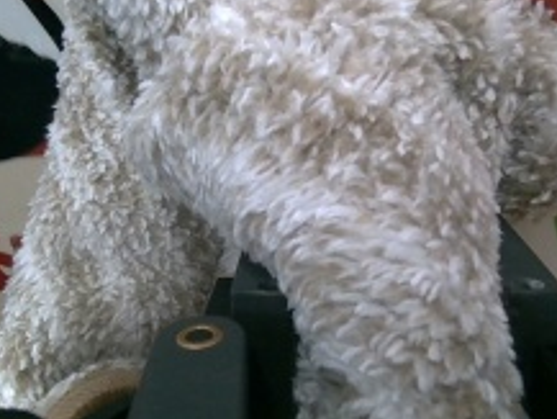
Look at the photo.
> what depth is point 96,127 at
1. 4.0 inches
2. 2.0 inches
1.
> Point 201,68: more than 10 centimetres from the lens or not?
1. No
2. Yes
1.
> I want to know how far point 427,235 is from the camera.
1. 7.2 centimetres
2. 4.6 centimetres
1.
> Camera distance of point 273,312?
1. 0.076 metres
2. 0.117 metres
1.
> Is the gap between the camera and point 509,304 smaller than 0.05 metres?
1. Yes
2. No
2.
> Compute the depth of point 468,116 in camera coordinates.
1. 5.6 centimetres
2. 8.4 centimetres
2.
